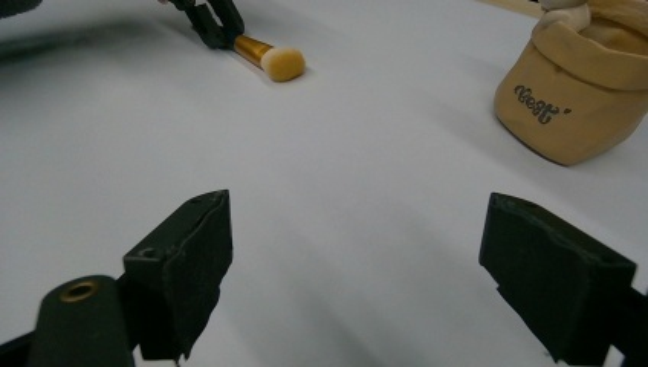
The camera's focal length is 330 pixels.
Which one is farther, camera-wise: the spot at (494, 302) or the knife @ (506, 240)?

This photo doesn't show any knife.

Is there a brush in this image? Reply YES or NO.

YES

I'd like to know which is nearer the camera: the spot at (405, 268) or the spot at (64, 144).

Should be the spot at (405, 268).

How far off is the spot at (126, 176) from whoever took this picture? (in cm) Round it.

It's about 23 cm away.

